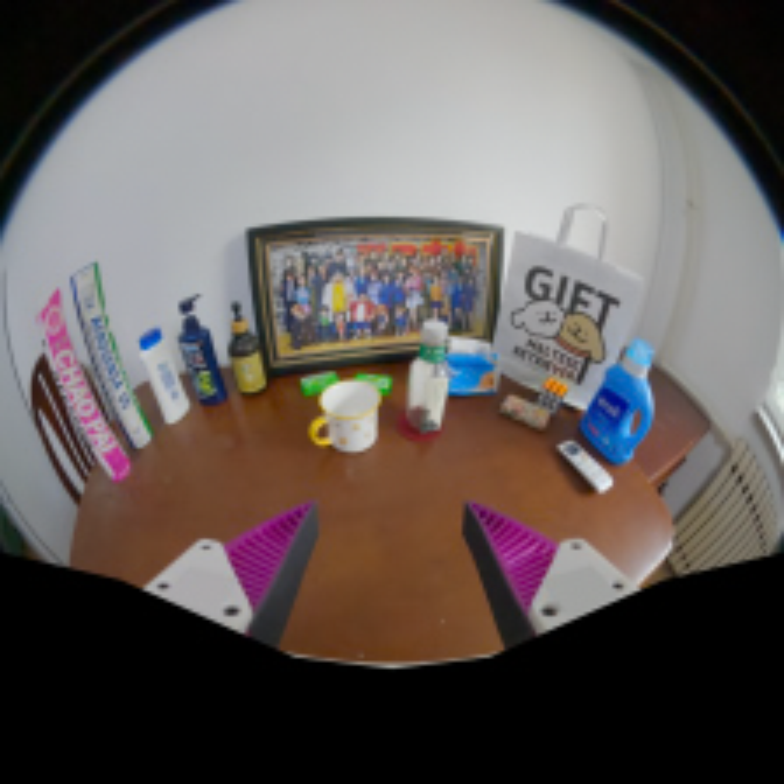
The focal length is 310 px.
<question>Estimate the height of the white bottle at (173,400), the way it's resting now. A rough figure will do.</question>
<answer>20 centimeters</answer>
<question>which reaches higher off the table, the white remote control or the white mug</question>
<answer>the white mug</answer>
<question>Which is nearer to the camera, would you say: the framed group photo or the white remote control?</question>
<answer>the white remote control</answer>
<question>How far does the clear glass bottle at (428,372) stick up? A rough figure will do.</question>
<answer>20 centimeters</answer>
